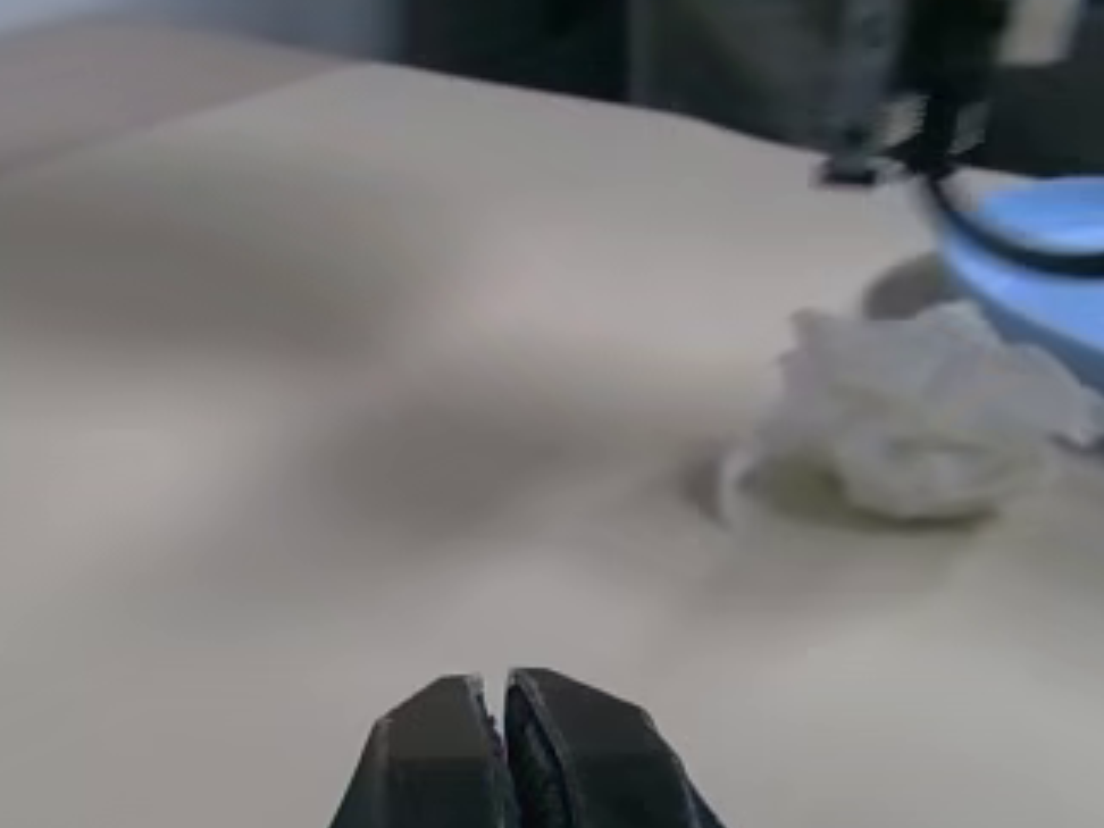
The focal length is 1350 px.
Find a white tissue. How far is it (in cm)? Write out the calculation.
Position in the image: (935, 420)
Edges: (796, 348), (1047, 470)
Size in the image = sqrt((1047 - 796)^2 + (470 - 348)^2) = 279 px
Physical size: about 6.4 cm
Distance from the camera = focal length * physical size / size in the image = 1350 * 6.4 / 279 = 31.0 cm
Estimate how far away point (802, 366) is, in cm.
32.2
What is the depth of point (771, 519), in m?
0.325
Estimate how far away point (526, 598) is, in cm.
29.5
